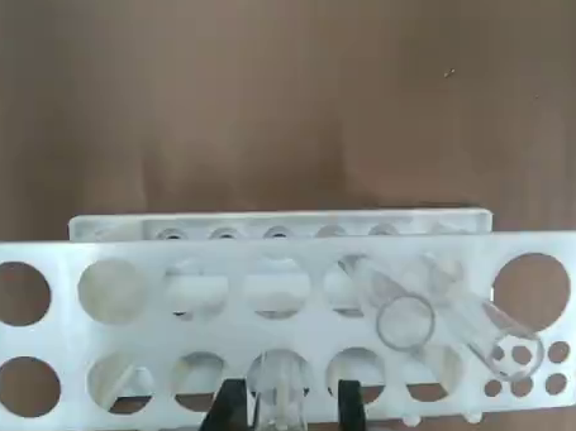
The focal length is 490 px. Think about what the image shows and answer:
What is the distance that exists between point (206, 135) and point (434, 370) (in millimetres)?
157

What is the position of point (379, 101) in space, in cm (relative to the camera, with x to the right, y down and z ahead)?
(4.7, -5.8, 25.3)

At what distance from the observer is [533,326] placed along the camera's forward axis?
0.27m

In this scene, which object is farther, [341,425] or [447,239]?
[447,239]

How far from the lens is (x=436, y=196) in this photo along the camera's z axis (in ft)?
0.85

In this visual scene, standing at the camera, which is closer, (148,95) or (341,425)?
(341,425)

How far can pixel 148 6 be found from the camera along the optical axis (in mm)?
248

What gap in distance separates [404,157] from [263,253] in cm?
12.2

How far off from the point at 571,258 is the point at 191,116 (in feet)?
0.60

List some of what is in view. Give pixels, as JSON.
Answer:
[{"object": "rack", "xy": [38, 317]}, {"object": "clear test tube", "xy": [280, 422]}]

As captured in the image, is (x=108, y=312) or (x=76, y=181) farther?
(x=76, y=181)

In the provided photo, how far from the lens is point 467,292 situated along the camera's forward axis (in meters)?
0.17

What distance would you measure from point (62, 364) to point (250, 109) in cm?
14.6

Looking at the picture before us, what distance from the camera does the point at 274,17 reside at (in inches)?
9.78

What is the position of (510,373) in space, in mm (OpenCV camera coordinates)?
(81, 57, 170)

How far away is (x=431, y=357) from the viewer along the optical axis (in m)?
0.18

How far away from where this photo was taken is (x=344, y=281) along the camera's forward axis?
17.2 cm

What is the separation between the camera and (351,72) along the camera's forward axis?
251 millimetres
